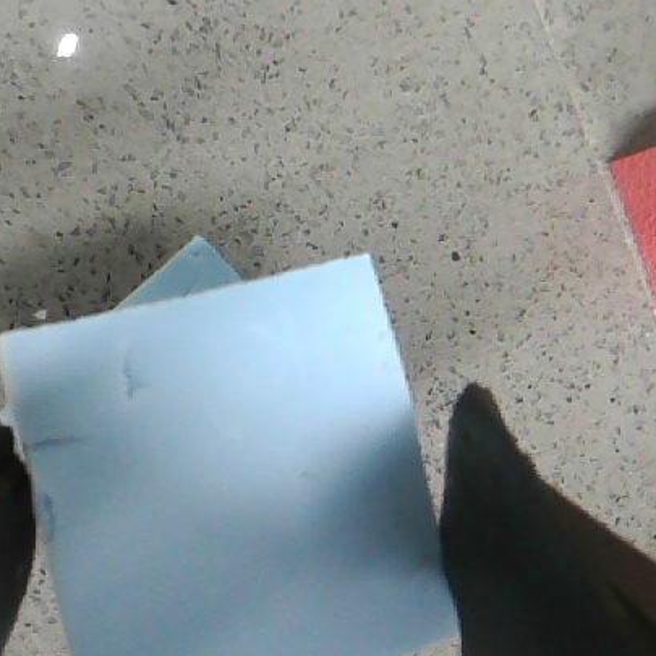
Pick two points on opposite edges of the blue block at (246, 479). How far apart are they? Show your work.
True size ≈ 5.4 cm
Edge pixels: (44, 530), (415, 437)
Size in the image = √((415 - 44)² + (530 - 437)²) = 382 px
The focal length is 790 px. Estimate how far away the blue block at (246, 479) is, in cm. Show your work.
Depth = focal length · true size / size in the image = 790 · 5.4 / 382 = 11.2 cm
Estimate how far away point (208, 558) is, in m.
0.11
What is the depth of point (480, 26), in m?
0.26
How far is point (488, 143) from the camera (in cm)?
26.2
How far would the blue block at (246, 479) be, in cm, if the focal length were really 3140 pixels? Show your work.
Depth = focal length · true size / size in the image = 3140 · 5.4 / 382 = 44.4 cm
